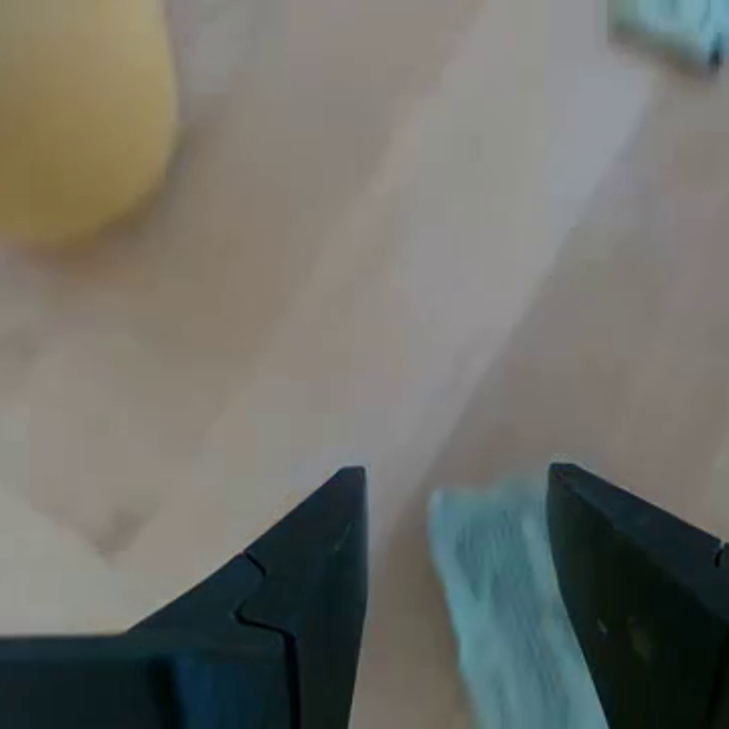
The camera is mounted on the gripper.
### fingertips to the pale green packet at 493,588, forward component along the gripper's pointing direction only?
7 millimeters

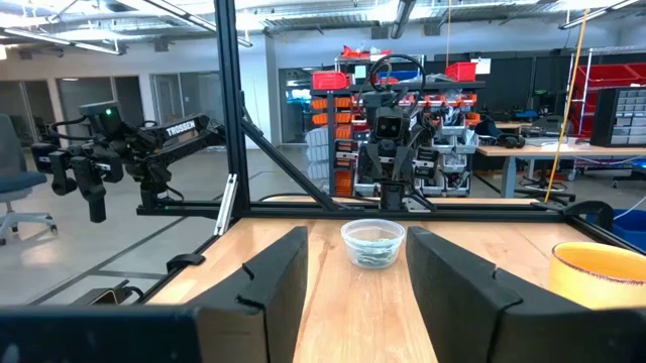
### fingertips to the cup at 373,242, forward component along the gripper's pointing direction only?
338 millimeters

